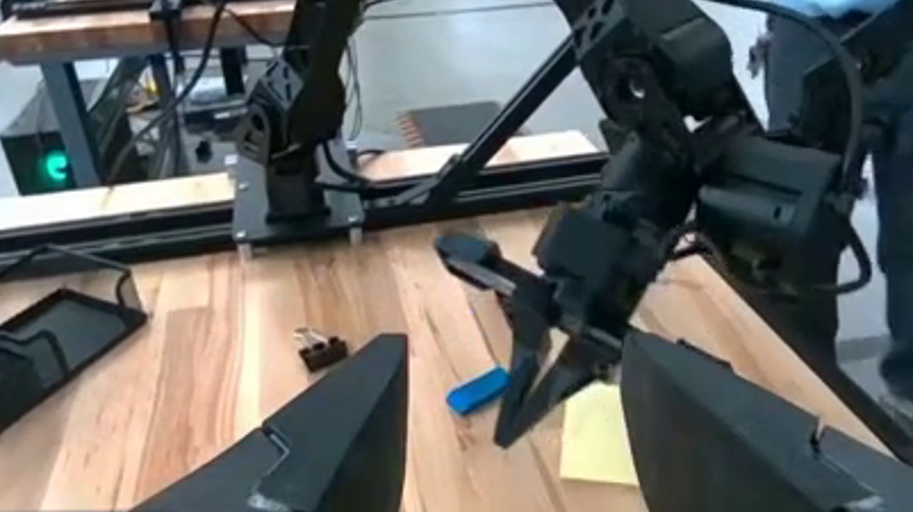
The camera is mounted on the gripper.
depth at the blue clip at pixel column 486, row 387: 53.3cm
